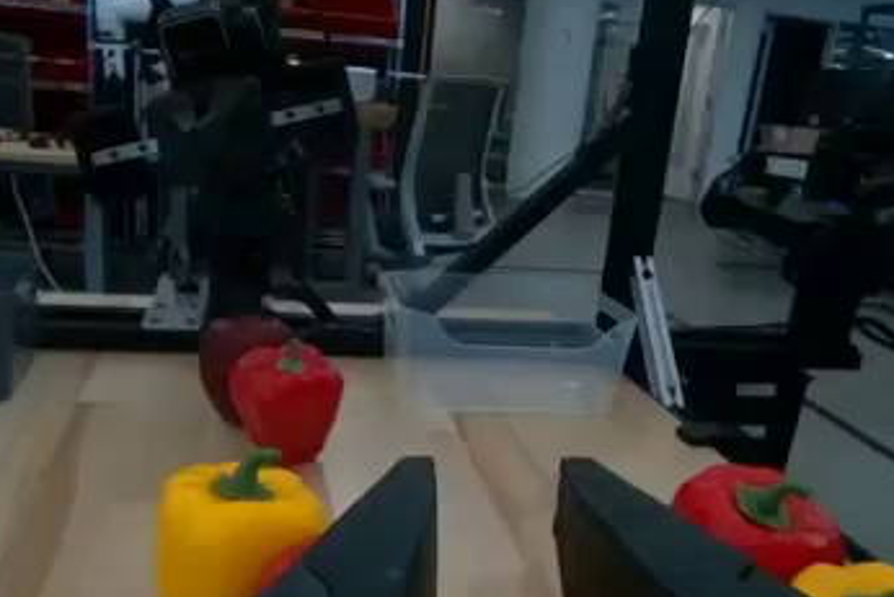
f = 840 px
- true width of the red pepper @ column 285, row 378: 74mm.
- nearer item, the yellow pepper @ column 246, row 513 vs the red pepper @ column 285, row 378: The yellow pepper.
